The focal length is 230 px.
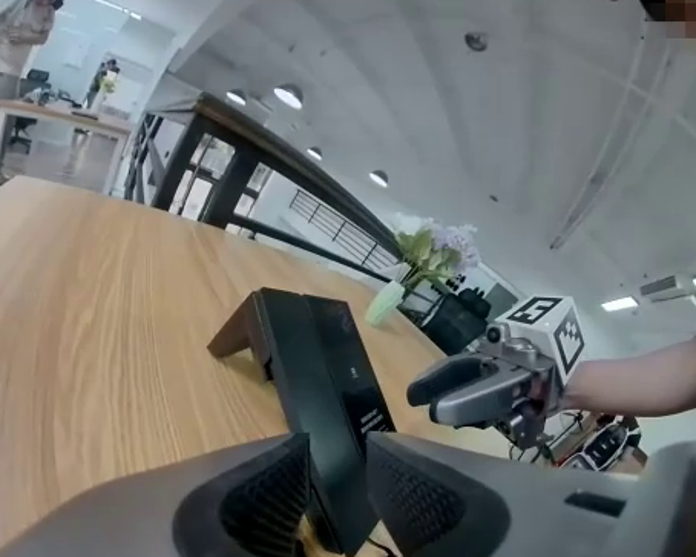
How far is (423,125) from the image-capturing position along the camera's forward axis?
4110 mm

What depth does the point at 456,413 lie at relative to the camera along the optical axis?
16.2 cm

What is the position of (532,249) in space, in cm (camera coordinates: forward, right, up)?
(502.1, 457.4, 88.6)

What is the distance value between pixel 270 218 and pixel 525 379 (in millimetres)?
6219

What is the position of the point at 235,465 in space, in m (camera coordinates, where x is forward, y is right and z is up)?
(0.062, -0.042, -0.067)

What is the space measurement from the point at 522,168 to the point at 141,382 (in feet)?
16.19

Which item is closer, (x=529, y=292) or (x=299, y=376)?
(x=299, y=376)

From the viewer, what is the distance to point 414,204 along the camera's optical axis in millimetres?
6175

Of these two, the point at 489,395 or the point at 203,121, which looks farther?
the point at 203,121

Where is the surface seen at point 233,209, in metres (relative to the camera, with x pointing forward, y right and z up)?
(0.588, -0.303, 0.194)

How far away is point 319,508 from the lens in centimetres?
9.4

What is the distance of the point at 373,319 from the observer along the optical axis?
1.930ft

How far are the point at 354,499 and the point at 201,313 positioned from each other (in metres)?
0.24

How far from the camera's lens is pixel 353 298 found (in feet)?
2.30

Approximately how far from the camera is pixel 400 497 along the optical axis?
6.7 cm

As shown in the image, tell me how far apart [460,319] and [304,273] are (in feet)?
6.49

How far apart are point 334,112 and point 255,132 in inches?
233.27

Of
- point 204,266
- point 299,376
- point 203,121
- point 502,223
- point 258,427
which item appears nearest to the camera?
point 299,376

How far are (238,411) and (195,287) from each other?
0.19 meters

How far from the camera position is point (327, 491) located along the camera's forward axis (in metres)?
0.10

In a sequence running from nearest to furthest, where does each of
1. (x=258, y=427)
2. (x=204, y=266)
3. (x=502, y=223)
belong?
(x=258, y=427)
(x=204, y=266)
(x=502, y=223)

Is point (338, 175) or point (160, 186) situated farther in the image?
point (338, 175)

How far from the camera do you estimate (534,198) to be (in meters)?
3.75
